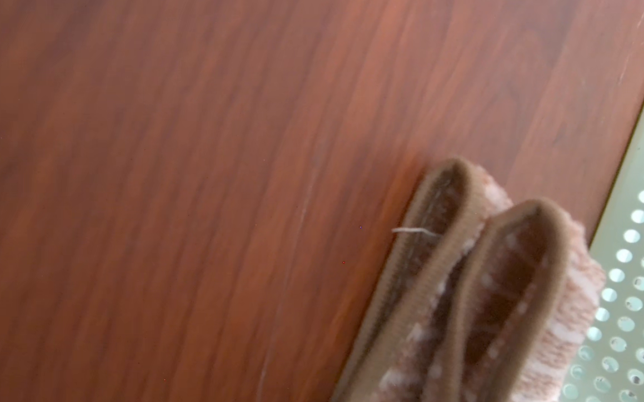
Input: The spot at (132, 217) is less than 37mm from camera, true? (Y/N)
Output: N.
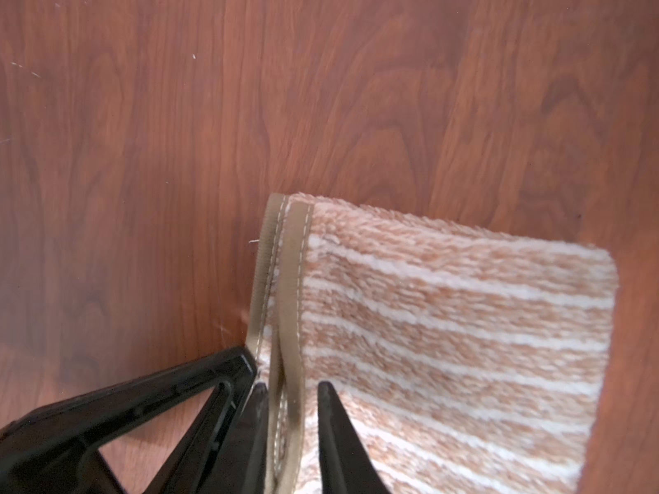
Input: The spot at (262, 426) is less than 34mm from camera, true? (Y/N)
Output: N.
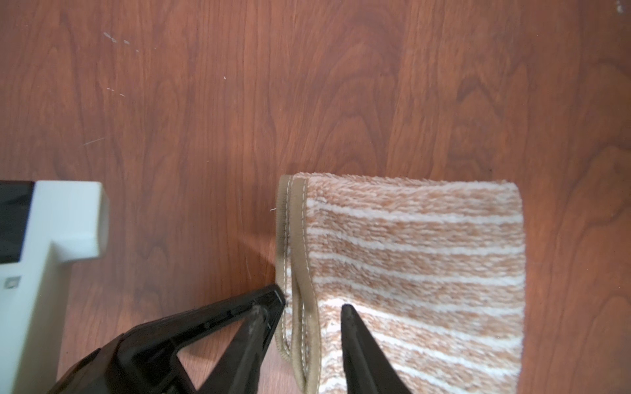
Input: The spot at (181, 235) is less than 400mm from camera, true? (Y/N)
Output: Y.
